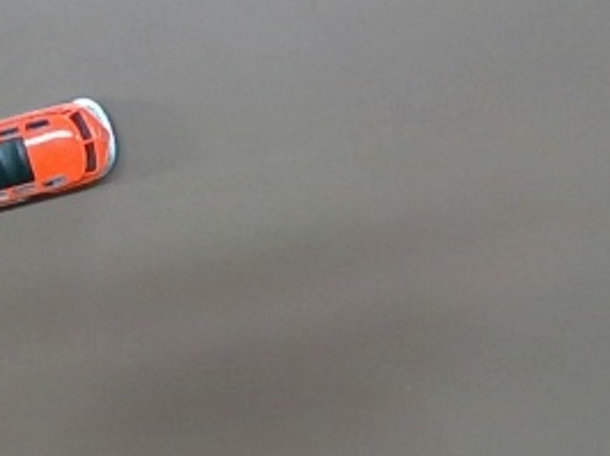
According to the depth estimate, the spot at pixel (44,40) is 540 millimeters from the camera.
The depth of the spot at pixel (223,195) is 568 millimeters.
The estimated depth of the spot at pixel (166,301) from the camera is 579 millimeters.
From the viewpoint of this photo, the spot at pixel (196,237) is 572 millimeters away.
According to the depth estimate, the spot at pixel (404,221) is 580 millimeters from the camera.
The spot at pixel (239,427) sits 601 millimeters from the camera.
